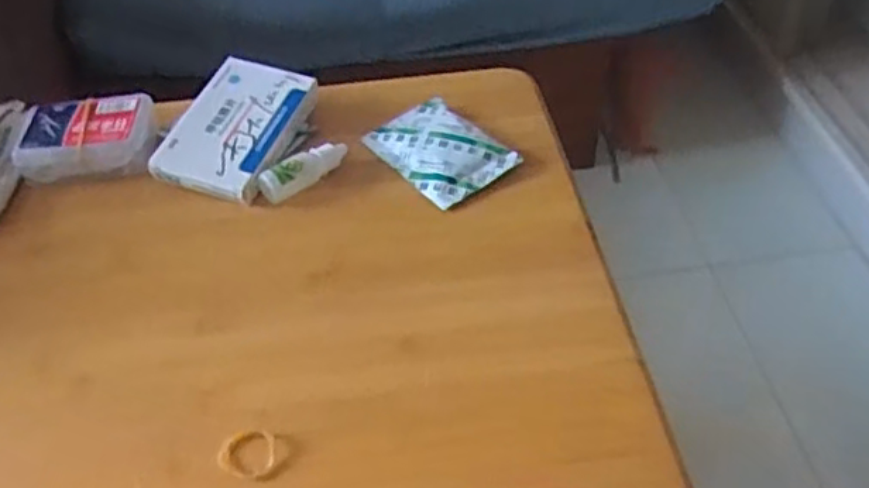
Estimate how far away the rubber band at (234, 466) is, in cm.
40.2
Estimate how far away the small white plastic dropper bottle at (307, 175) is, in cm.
53.7
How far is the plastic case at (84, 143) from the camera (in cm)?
56.3
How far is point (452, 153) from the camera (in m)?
0.55
